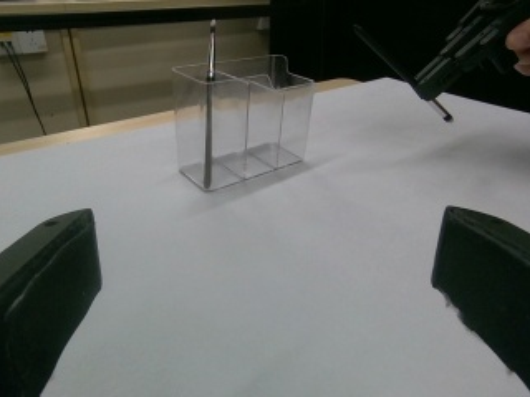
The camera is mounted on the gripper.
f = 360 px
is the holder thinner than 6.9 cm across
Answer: Nope
